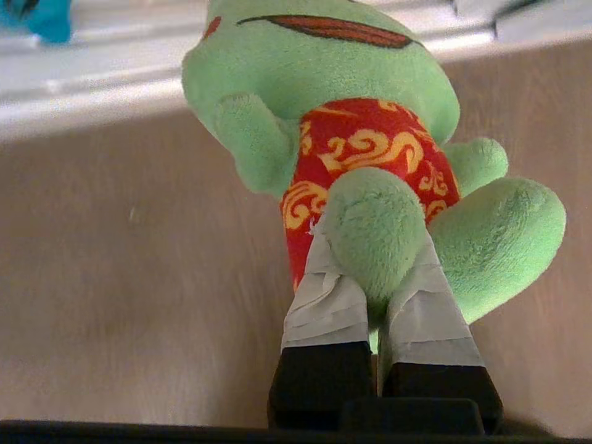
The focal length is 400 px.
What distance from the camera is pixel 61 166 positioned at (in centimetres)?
51.3

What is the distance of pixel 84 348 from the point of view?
1.763 ft

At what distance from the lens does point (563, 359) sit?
0.956 meters

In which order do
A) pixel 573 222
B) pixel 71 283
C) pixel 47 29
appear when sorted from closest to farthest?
pixel 47 29, pixel 71 283, pixel 573 222

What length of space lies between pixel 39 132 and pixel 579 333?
46.94 inches

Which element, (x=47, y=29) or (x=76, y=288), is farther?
(x=76, y=288)

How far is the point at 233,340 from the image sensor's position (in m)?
0.605

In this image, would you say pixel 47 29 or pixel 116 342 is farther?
pixel 116 342

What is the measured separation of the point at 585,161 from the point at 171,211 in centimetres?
90.4

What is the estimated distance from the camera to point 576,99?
845 millimetres

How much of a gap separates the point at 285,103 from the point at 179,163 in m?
0.408

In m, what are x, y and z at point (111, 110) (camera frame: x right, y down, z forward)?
(-0.208, -0.126, 0.468)

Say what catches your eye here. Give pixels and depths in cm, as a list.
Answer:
- bright green soft toy [327,74]: 17.6 cm

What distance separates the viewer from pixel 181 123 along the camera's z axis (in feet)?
1.825

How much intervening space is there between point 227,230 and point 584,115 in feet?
2.761

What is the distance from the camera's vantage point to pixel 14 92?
43.1 cm

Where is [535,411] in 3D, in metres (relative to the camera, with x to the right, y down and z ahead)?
(0.604, 0.478, 0.957)

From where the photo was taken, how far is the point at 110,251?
21.24 inches
